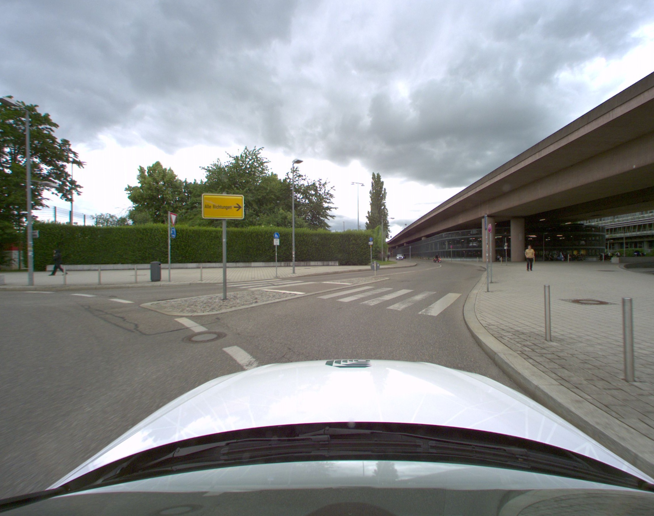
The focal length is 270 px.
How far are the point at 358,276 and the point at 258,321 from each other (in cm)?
1233

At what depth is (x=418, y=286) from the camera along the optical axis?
12302 millimetres

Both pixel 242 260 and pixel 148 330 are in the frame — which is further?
pixel 242 260

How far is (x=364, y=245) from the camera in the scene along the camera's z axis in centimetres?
3148

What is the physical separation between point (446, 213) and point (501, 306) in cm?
5706

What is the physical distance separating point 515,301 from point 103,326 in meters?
10.5

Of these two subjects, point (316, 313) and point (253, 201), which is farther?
point (253, 201)

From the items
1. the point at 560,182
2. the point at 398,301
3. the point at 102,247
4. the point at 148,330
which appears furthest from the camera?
the point at 560,182

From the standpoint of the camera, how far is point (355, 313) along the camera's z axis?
7155 mm

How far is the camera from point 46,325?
624cm

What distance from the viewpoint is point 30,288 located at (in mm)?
13121

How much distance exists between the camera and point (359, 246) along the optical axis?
103 ft

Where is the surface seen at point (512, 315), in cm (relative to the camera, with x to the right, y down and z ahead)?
(435, 132, 613)

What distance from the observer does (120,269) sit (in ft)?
83.2

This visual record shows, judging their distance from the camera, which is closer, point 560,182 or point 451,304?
point 451,304

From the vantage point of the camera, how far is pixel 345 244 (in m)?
30.8

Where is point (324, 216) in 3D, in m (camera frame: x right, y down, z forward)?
(-0.22, -5.36, 35.66)

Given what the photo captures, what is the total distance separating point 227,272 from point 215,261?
253 inches

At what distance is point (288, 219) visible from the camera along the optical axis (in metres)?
30.4

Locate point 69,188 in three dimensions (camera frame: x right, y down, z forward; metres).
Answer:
(-24.23, -6.46, 27.47)

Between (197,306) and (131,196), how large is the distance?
36707 mm

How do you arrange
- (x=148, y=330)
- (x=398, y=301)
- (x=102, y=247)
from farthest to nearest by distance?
(x=102, y=247), (x=398, y=301), (x=148, y=330)

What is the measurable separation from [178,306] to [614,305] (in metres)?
12.0
